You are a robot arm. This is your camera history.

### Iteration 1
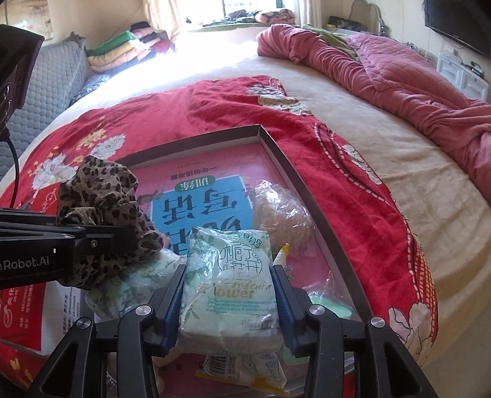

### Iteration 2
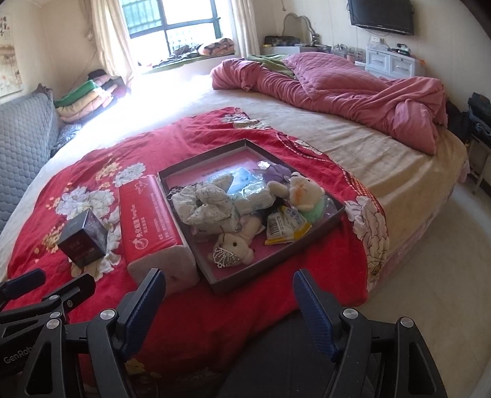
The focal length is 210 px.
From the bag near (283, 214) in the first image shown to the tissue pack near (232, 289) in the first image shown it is 8.9 cm.
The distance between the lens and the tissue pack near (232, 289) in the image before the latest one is 9.1 cm.
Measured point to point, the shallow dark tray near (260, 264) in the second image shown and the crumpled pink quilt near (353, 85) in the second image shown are 81.3 cm apart.
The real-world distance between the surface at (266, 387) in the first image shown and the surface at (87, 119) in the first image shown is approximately 76.0 cm.
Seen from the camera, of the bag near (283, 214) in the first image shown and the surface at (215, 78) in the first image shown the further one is the surface at (215, 78) in the first image shown.
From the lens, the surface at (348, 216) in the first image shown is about 20.9 cm away.
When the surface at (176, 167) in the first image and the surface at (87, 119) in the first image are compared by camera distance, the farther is the surface at (87, 119) in the first image.
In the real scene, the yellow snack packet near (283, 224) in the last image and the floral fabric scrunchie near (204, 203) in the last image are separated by 11.0 cm, point to point.
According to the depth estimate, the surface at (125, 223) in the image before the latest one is 13.1 cm from the camera.
